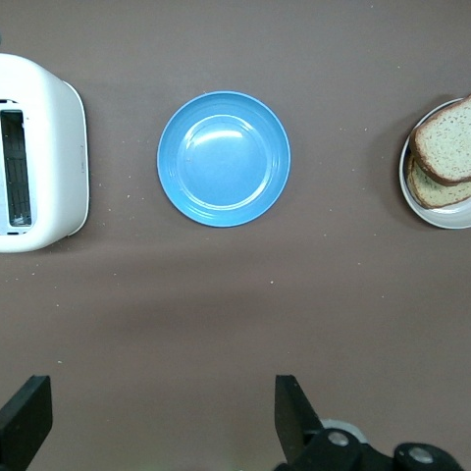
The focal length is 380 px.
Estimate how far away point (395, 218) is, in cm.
61.2
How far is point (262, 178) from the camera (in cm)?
58.3
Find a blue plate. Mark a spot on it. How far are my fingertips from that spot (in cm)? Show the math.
Where the fingertips would meet: pixel (164, 383), depth: about 16.4 cm
Blue plate: pixel (223, 154), depth: about 57.7 cm
Ahead = object depth - fingertip depth = 57.7 - 16.4 = 41.3 cm
Right of the fingertips: about 6.3 cm
Down from the fingertips: about -19.2 cm
Straight-line distance = sqrt(ahead^2 + right^2 + down^2) = sqrt(41.3^2 + 6.3^2 + (-19.2)^2) = 46.0 cm
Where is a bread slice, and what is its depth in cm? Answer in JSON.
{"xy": [454, 146], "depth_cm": 53.4}
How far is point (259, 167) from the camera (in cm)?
58.1
